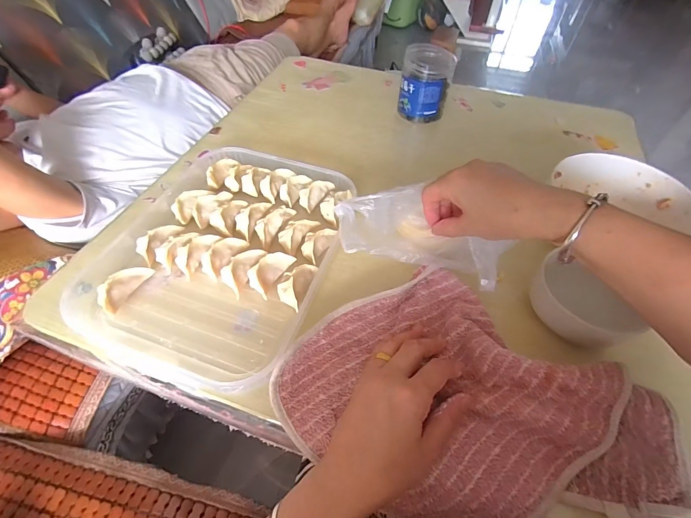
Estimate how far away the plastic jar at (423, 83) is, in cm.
59.1
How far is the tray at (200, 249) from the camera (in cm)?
40.3
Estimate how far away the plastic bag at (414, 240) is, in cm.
36.5
